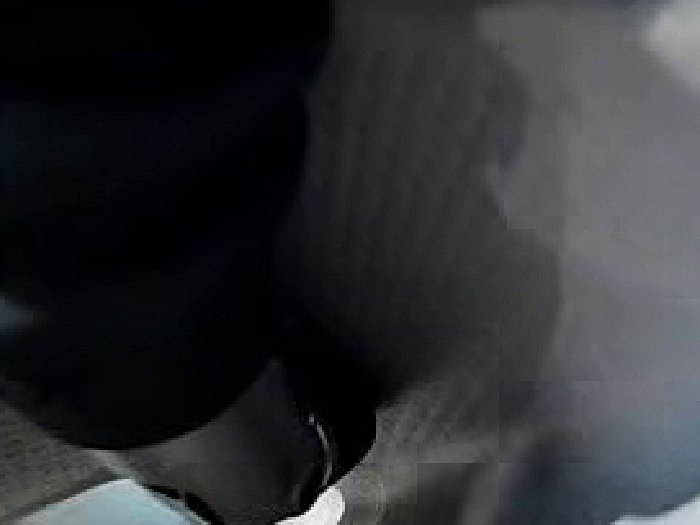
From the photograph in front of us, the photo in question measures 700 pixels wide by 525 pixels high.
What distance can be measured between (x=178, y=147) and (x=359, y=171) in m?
0.021

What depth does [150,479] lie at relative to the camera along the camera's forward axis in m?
0.089

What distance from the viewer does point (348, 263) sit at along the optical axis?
8.4cm

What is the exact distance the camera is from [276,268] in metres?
0.081

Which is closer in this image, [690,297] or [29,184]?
[29,184]

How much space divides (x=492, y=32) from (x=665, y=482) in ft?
0.157

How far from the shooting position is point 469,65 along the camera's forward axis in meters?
0.071

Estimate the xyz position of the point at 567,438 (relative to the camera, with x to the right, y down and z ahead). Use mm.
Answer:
(25, 20, 88)

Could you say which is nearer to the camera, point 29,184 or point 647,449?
point 29,184

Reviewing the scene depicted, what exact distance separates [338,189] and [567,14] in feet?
0.083

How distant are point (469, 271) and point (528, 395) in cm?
1.8

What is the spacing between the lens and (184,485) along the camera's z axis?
3.53 inches

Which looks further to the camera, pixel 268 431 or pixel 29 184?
pixel 268 431

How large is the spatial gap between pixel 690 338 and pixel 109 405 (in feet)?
0.184

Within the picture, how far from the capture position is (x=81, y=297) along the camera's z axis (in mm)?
65

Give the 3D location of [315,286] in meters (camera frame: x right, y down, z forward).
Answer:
(-0.004, 0.003, 0.087)

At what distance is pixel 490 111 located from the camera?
73mm

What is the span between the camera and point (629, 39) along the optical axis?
0.229 feet

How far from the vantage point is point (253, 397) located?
0.083 meters

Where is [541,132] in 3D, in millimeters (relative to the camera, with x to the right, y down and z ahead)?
(18, -12, 75)

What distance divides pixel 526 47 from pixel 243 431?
46mm
